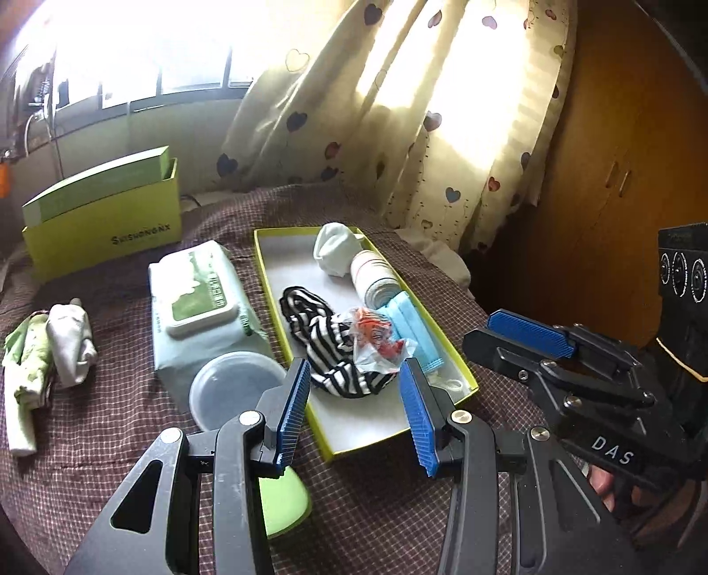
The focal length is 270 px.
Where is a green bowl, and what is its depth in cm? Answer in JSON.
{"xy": [283, 504], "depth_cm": 11.3}
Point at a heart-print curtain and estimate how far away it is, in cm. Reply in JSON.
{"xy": [398, 133], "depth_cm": 55.2}
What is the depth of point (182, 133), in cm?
39.0
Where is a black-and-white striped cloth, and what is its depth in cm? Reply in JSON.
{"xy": [319, 341], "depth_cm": 23.1}
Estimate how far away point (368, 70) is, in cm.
41.3
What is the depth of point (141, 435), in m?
0.151
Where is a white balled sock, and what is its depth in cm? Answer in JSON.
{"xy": [336, 252], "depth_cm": 33.0}
